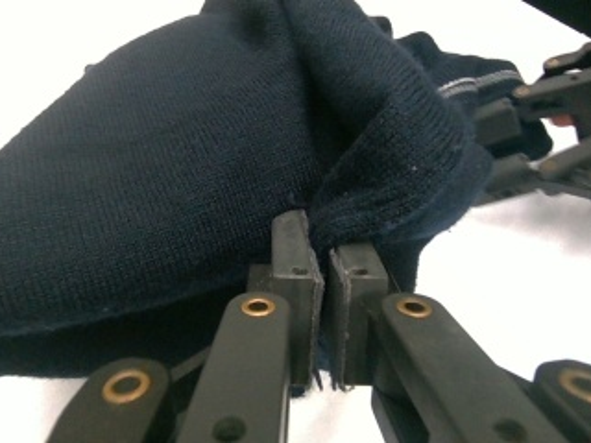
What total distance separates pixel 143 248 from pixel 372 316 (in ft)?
0.18

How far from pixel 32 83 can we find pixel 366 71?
22.7cm

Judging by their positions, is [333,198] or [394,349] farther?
[333,198]

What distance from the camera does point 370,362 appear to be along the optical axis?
0.08 metres

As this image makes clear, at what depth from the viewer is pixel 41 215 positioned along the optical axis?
0.297ft

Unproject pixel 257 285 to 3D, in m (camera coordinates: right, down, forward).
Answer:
(-0.009, 0.015, 0.091)

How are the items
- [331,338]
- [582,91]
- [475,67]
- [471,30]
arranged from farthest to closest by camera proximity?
[471,30]
[475,67]
[582,91]
[331,338]

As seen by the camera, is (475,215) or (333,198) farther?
(475,215)

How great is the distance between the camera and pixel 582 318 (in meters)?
0.21

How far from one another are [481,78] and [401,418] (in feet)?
0.75

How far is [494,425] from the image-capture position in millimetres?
48

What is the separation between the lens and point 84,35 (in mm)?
267

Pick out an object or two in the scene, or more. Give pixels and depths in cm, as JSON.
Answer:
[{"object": "knit", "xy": [157, 167], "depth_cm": 10.1}]

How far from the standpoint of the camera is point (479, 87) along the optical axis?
0.24 m

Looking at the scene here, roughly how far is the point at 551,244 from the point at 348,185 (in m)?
0.20

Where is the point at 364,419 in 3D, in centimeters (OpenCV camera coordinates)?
(2.8, 8.0, 16.3)

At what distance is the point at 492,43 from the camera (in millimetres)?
362

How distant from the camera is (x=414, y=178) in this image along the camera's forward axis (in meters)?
0.09
